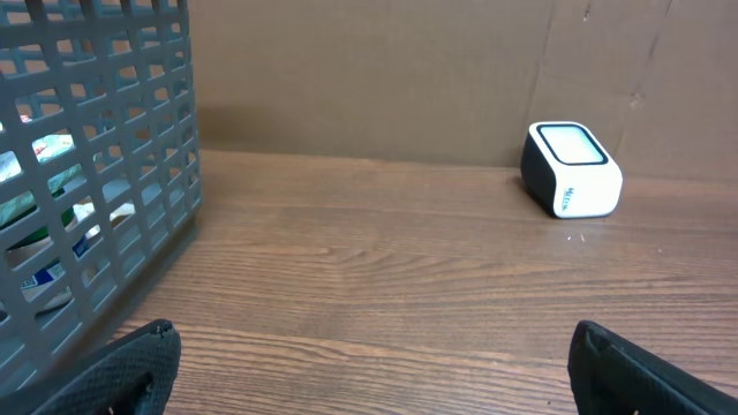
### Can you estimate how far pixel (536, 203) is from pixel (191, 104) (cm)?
43.5 centimetres

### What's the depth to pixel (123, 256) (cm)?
28.8 centimetres

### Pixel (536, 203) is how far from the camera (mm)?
508 millimetres

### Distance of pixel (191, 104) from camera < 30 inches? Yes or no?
yes

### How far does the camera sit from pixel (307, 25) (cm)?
56.2 centimetres

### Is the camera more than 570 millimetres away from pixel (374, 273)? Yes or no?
no

